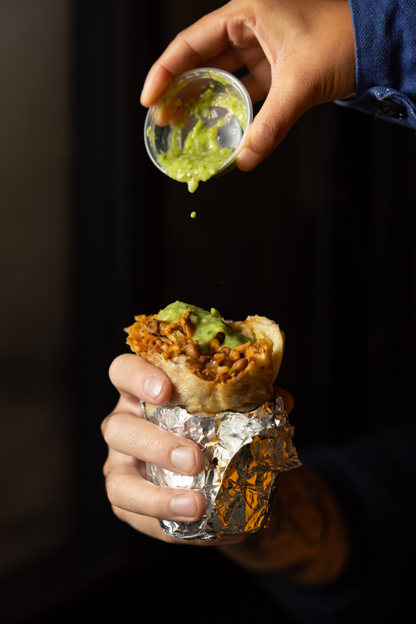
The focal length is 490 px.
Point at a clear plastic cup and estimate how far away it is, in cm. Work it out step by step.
Pixel: (181, 116)
Opposite edges: (145, 137), (241, 82)
Span in the image = √((241 − 145)² + (137 − 82)²) = 111 px
Real span ≈ 6.0 cm
Depth = focal length × real span ÷ span in the image = 490 × 6.0 ÷ 111 = 26.5 cm
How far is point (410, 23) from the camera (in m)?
0.230
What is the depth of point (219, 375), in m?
0.188
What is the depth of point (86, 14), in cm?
30.1
